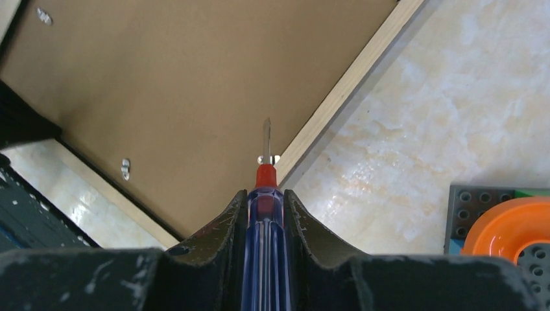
How far away from the viewer does the spot at pixel (x=162, y=100) sit? In mm, please. No need to be exact. Leave out the unit.
281
Give the depth of the spot at pixel (x=54, y=137) relative to the camera. In mm, please. No need to be exact. Leave out the unit.
297
Where along the depth axis is the spot at pixel (x=19, y=114), counting from the camera? In mm, please. No need to be exact. Leave out the unit.
259
Tell me: the spot at pixel (x=41, y=240) or the spot at pixel (x=329, y=131), which is nearer the camera?
spot at pixel (x=329, y=131)
How far are the spot at pixel (x=22, y=47) and the spot at pixel (x=19, y=114) from each other? In mm, please. No need to be exact. Leave out the unit.
100
Compared to the spot at pixel (x=339, y=42), how much farther from the lens is the spot at pixel (x=22, y=47)? In mm, please. No need to be exact. Leave out the unit.
56
What's the length of the vector from the spot at pixel (x=54, y=137) to the spot at pixel (x=162, y=100)? In mm, please. No need to be exact. Leave out the unit.
129
Distance from the spot at pixel (x=41, y=240) to the spot at pixel (x=339, y=42)? In mm, please. No need to be exact. Leave out the unit.
404
